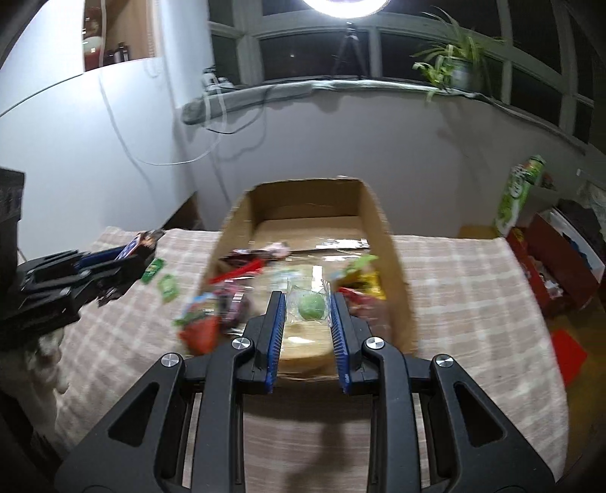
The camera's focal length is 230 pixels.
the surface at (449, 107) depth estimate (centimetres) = 46.4
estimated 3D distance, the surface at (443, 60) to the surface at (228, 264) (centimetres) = 62.5
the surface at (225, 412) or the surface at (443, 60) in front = surface at (225, 412)
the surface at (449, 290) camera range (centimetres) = 22.7
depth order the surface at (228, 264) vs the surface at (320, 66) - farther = surface at (320, 66)
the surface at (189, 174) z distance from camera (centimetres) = 73.4
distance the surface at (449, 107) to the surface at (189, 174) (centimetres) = 84.9
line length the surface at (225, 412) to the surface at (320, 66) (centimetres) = 144.1
